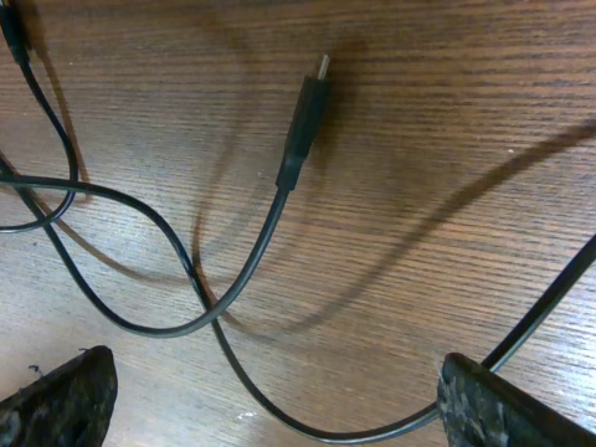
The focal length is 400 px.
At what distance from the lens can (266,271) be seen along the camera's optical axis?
0.519 feet

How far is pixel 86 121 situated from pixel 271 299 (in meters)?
0.109

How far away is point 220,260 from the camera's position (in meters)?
0.166

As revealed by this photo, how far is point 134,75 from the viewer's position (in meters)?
0.149

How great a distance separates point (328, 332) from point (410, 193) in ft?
0.212

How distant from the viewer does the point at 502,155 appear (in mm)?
112

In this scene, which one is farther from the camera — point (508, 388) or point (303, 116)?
point (303, 116)

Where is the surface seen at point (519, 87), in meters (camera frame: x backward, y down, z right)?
(-0.104, -0.035, 0.056)

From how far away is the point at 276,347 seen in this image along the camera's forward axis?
0.171m

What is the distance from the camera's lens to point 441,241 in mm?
127

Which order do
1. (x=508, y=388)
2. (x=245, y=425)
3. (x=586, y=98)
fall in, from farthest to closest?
(x=245, y=425) → (x=586, y=98) → (x=508, y=388)

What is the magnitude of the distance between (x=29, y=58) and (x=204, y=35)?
0.091 meters

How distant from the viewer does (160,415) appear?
226 mm

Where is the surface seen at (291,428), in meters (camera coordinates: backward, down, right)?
(-0.181, 0.092, -0.003)

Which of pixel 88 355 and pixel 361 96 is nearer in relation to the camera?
pixel 88 355

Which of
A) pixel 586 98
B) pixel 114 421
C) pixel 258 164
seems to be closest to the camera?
pixel 586 98

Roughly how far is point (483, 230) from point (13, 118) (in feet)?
0.682

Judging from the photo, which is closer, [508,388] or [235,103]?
[508,388]

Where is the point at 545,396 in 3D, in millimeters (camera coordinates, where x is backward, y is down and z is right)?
(-132, 56, 80)

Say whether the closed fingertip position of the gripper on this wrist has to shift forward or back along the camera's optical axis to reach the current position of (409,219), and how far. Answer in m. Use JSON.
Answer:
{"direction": "forward", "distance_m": 0.033}

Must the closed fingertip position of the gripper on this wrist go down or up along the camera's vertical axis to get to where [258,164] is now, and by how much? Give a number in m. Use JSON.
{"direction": "up", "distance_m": 0.055}

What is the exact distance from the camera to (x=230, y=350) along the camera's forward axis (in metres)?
0.182

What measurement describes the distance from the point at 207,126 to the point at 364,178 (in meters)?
0.060

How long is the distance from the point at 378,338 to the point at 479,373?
0.070 m

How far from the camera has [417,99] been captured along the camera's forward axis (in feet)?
0.376

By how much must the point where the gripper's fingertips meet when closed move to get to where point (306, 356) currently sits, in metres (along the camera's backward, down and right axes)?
(-0.072, 0.021, 0.007)

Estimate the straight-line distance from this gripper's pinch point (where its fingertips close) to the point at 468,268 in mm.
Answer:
69
